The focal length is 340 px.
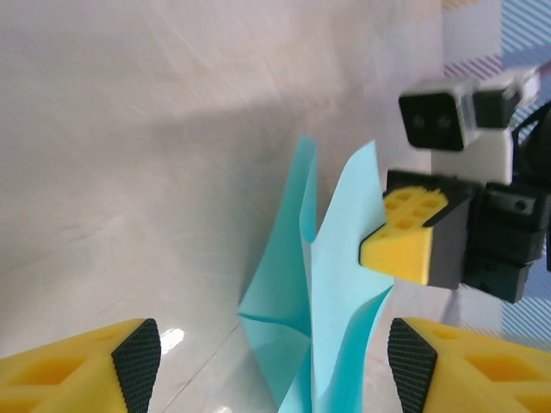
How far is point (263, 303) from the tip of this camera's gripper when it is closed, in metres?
0.086

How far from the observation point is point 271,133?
0.192 meters

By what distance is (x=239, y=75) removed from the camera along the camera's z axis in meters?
0.170

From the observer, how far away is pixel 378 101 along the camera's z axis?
1.043 ft

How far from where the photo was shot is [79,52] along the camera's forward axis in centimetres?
11.0

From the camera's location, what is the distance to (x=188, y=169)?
0.481ft

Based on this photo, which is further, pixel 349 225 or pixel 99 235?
pixel 349 225

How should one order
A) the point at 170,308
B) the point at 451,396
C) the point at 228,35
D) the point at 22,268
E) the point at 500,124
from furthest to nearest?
the point at 500,124
the point at 228,35
the point at 170,308
the point at 22,268
the point at 451,396

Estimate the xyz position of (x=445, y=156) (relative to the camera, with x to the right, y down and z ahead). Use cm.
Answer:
(11.7, -3.5, 22.5)

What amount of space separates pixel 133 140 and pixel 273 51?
105 mm

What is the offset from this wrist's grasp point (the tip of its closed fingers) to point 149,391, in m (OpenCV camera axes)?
(-0.032, 0.012, -0.007)

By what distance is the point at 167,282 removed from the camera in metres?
0.139

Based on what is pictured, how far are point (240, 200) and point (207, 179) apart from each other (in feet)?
0.079

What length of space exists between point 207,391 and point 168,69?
0.144 metres

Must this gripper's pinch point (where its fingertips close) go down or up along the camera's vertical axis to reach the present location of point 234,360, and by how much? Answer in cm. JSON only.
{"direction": "down", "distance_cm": 4.3}

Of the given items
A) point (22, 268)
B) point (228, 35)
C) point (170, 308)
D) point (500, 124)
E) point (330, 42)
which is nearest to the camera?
point (22, 268)

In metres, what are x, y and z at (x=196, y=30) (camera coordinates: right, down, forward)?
(-0.033, -0.078, 0.148)

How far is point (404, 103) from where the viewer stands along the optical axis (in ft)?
0.707

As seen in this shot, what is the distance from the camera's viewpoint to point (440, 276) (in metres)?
0.191

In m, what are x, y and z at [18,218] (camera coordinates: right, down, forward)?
(-0.074, 0.003, 0.098)

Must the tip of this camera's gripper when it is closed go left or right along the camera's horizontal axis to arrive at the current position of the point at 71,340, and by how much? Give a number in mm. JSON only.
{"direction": "left", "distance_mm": 46}

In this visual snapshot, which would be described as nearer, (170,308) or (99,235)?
(99,235)

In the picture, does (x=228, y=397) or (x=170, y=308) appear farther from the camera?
(x=228, y=397)

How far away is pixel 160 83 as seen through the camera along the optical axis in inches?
5.29

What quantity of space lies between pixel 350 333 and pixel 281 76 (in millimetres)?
153

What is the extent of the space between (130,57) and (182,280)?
91mm

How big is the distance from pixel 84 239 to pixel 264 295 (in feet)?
0.311
